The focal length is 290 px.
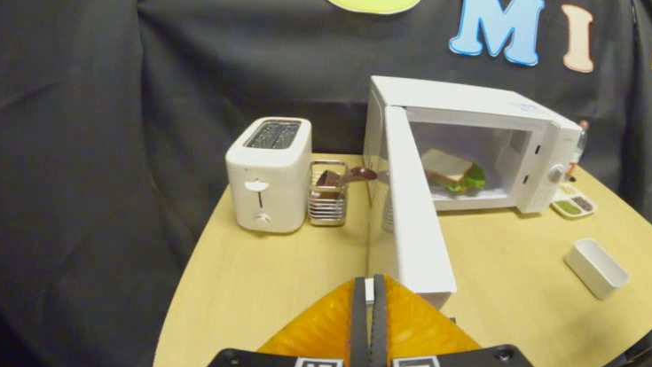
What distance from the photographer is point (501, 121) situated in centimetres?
43.8

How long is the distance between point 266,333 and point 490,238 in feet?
1.56

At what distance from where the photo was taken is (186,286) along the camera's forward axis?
0.41m

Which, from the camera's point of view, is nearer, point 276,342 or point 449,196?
point 276,342

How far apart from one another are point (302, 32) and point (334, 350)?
0.75 meters

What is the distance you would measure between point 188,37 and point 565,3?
126.7 centimetres

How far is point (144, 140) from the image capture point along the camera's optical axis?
0.71 metres

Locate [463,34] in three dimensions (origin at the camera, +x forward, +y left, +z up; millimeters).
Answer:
(657, -397, 499)

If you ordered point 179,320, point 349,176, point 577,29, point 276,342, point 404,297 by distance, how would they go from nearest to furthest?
1. point 276,342
2. point 404,297
3. point 179,320
4. point 349,176
5. point 577,29

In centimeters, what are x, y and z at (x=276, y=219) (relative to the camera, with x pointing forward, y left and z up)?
(52.6, 9.4, -7.7)

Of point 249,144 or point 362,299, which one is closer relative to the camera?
point 362,299

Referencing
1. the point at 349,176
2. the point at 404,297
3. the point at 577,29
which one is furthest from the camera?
the point at 577,29

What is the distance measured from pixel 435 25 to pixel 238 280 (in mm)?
845

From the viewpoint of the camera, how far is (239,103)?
734 millimetres

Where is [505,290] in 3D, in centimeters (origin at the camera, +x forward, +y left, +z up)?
(39.7, -30.4, -22.7)

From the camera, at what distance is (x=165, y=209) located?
0.88m

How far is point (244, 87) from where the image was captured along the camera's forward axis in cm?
70.6

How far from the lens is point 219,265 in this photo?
18.25 inches

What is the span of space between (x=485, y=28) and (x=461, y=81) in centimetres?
22.1

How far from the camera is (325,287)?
436 millimetres

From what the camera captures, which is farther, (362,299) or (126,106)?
(126,106)

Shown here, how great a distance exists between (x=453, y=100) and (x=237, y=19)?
0.58 meters

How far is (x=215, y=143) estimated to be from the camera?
797 mm
